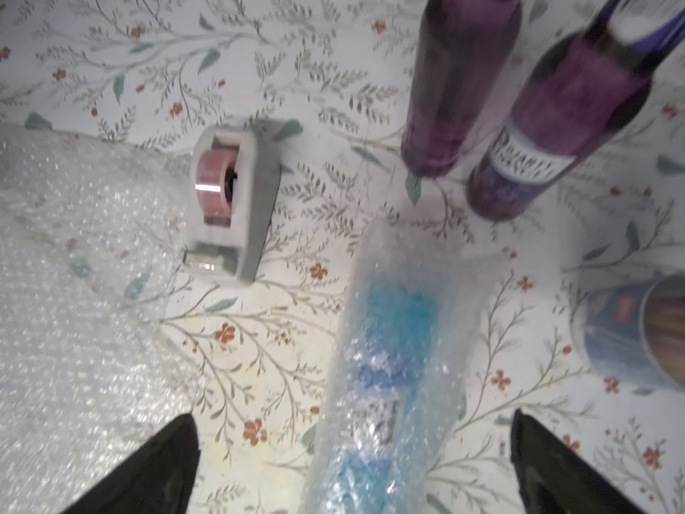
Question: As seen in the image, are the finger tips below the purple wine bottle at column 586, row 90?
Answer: yes

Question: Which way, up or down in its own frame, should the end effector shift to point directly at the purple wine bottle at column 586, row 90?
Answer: up

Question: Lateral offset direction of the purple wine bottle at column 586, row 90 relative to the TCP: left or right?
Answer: right

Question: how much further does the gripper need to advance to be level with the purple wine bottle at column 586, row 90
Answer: approximately 10.0cm

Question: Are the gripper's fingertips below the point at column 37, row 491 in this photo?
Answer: no

